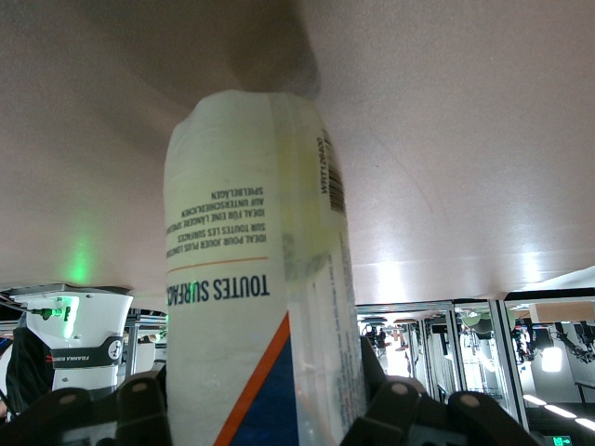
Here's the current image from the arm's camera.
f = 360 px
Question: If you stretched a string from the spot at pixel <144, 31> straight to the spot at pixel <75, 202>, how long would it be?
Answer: 204 millimeters

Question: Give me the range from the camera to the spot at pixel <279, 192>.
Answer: 118 millimeters

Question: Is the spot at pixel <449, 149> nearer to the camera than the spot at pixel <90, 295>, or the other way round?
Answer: The spot at pixel <449, 149>

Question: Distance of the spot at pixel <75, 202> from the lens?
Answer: 285 millimeters

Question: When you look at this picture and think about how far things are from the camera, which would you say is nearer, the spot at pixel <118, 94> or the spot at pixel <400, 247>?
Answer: The spot at pixel <118, 94>

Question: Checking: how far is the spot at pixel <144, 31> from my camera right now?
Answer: 130 millimeters

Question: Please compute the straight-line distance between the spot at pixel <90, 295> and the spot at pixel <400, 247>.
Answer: 592 millimeters

